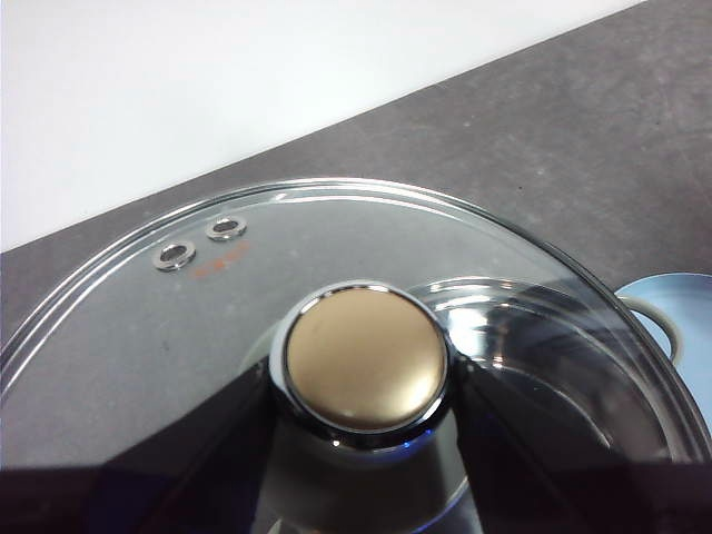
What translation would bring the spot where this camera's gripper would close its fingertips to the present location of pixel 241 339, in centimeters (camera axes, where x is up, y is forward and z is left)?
(0.4, 2.6, 3.8)

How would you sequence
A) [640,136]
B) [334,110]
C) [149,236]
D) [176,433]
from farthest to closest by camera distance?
[334,110] → [640,136] → [149,236] → [176,433]

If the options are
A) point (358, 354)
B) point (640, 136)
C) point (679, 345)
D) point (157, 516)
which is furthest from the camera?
point (640, 136)

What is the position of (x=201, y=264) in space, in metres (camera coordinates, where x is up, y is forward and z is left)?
(0.001, 0.176, 0.057)

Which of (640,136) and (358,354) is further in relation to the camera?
(640,136)

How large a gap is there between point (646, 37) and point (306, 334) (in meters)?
0.986

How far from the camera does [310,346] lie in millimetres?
111

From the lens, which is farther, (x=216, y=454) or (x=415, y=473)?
(x=415, y=473)

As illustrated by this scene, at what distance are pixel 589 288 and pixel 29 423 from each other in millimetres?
176

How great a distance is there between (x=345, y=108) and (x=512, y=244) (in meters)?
0.669

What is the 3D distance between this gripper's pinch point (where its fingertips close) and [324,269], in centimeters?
5.2

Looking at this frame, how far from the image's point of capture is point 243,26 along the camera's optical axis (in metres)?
0.650

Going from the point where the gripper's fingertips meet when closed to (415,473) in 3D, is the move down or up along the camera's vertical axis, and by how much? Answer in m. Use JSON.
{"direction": "down", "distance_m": 0.020}

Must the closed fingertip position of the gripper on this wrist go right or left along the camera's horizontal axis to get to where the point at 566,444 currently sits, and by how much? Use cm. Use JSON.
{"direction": "right", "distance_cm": 3.4}

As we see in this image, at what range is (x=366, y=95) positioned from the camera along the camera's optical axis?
0.804 metres

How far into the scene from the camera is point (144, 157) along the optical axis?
0.696 metres

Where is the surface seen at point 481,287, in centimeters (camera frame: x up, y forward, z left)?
(-0.7, 17.1, -4.0)

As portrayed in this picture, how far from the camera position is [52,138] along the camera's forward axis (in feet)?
2.055

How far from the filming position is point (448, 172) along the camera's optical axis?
69.3cm

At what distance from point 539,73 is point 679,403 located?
31.25 inches

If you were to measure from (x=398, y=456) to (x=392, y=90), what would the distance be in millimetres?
787

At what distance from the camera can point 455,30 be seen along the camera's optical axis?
0.809 m

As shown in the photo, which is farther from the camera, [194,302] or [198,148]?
[198,148]

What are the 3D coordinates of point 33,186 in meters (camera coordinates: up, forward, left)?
(0.105, 0.652, 0.425)

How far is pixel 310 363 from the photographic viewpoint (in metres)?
0.109

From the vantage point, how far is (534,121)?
0.745m

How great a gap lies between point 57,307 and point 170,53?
559mm
